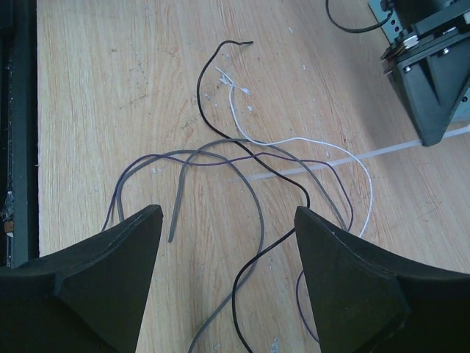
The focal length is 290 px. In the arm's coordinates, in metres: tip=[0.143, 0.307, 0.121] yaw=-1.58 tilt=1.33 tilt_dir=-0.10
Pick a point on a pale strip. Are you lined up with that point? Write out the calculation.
Pale strip: pixel (367, 156)
Going straight down, the gripper lands at: (185, 253)
Offset right in the image ≈ 0.234 m
Offset up in the image ≈ 0.141 m
Image right, in the arm's axes = (cos(yaw), sin(yaw)) = (cos(-1.58), sin(-1.58)) = (-0.009, -1.000)
Image up, in the arm's axes = (-sin(yaw), cos(yaw)) = (1.000, -0.009)
Move = offset right × image right + offset up × image up = 0.234 × (-0.009, -1.000) + 0.141 × (1.000, -0.009) = (0.139, -0.235) m
Goal = tip + move = (0.143, 0.307) + (0.139, -0.235) = (0.282, 0.072) m
Distance to move = √(0.139² + (-0.235)²) = 0.273 m
Lined up (within 0.02 m)? 0.273 ≥ 0.02, so no
